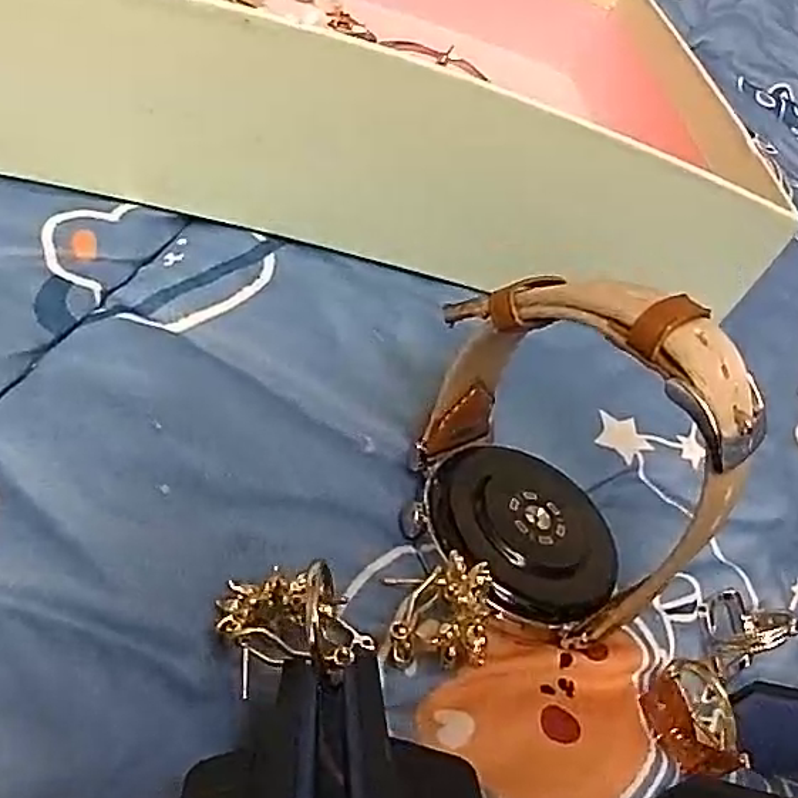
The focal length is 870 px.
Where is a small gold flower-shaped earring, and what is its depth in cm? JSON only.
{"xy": [283, 618], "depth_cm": 12.6}
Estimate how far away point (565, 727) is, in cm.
13.2
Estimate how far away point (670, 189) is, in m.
0.170
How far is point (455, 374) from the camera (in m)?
0.153
